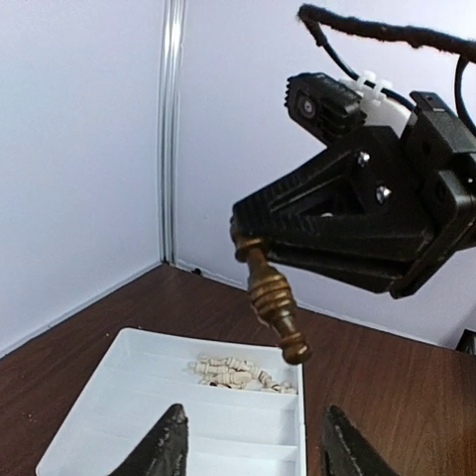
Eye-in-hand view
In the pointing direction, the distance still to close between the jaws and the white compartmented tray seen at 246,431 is 0.18 meters.
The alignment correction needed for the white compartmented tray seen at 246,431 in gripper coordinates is 0.01 meters left and 0.27 meters down.
